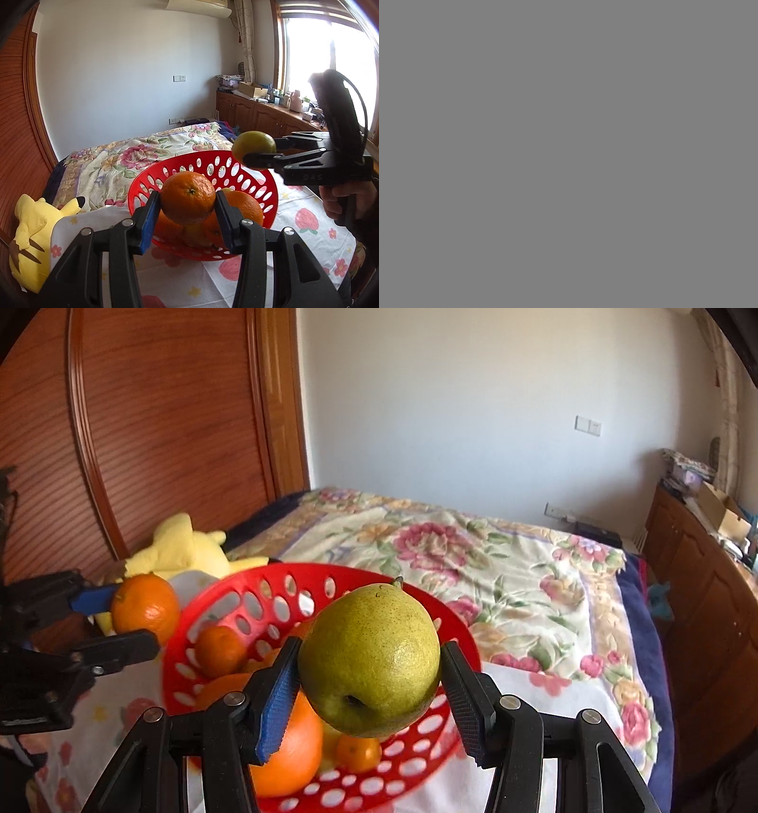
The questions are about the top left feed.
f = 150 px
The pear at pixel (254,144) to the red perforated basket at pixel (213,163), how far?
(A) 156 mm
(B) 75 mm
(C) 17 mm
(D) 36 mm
(A) 156 mm
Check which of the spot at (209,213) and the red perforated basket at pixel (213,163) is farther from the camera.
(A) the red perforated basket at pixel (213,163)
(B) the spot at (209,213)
(A) the red perforated basket at pixel (213,163)
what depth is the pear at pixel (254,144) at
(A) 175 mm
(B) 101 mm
(A) 175 mm
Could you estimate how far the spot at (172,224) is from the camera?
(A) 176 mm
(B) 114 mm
(A) 176 mm
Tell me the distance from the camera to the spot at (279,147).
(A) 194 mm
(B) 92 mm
(A) 194 mm
